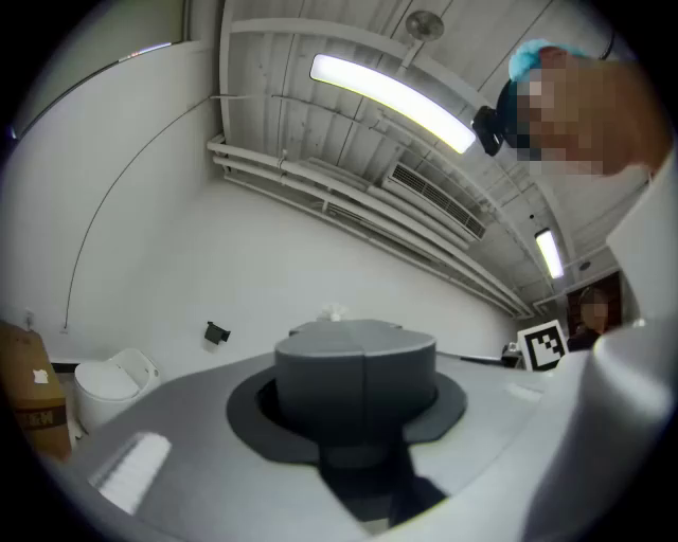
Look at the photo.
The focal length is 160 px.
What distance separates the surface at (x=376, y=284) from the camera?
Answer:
Approximately 169.5 cm
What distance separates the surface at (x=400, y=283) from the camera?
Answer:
Approximately 180.5 cm
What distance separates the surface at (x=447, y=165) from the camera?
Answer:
Approximately 118.2 cm
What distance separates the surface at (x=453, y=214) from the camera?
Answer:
Approximately 136.9 cm
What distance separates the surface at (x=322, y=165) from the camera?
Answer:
Approximately 148.6 cm
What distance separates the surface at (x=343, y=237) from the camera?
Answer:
Approximately 178.8 cm
